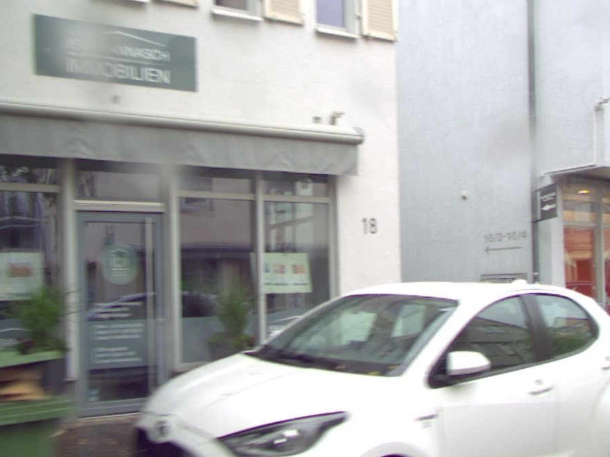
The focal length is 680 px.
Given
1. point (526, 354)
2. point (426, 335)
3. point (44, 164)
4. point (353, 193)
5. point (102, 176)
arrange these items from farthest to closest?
point (102, 176)
point (353, 193)
point (44, 164)
point (526, 354)
point (426, 335)

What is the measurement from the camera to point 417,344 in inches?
151

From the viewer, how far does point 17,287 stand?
264 inches

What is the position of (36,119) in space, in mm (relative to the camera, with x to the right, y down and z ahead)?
(-2691, -1051, 6654)

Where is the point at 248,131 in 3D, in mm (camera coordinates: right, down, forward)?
(-670, -1064, 7861)

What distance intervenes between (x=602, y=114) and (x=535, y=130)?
1.07m

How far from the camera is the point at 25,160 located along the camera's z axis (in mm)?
7244

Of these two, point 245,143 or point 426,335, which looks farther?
point 245,143

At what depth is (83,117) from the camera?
6.86 metres

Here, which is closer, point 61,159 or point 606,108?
point 61,159

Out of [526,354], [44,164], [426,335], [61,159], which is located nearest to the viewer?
[426,335]

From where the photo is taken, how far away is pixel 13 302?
21.8 ft

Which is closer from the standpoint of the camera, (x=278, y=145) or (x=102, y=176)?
(x=278, y=145)

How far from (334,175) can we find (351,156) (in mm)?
350

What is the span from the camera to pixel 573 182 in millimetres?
11869

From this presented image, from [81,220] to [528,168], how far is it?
8112 mm

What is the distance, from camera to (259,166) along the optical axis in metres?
7.88

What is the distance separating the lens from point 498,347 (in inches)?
183

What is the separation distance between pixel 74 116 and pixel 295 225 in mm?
4971

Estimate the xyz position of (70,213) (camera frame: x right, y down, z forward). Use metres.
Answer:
(-2.48, -0.15, 6.98)

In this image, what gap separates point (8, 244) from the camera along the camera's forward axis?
6682 mm

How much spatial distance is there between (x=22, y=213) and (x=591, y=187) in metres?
9.72

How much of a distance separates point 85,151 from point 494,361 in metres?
4.48
